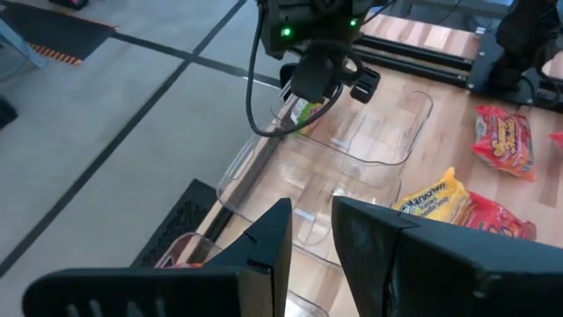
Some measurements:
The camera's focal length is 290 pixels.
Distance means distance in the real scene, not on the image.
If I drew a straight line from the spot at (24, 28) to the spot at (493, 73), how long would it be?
approx. 3789mm
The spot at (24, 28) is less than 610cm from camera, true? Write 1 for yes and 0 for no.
1
